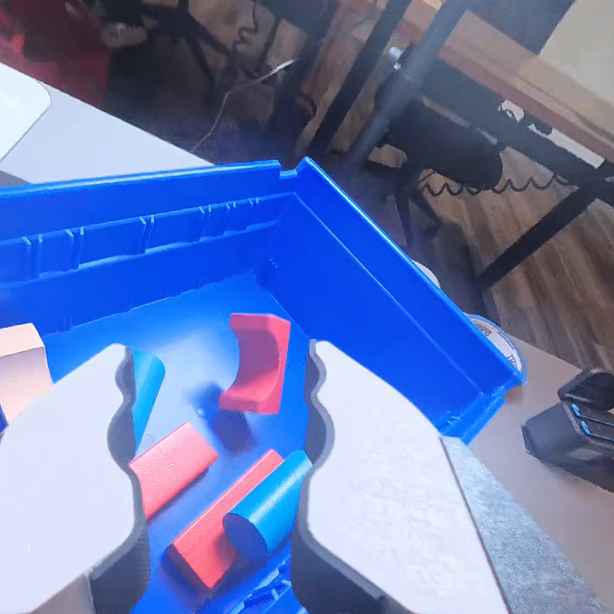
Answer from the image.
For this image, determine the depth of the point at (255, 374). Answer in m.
0.289 m

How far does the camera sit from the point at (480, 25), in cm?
203.8 cm

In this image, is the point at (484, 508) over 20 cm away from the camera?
no

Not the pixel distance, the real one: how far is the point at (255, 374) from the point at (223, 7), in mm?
3420 mm

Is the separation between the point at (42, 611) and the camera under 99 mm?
yes

